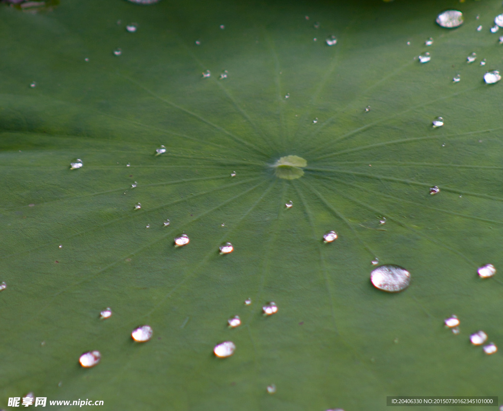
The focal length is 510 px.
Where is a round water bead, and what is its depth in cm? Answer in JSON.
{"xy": [390, 278], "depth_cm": 16.5}
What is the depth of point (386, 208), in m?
0.18
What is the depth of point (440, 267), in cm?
16.6
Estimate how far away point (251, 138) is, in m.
0.20
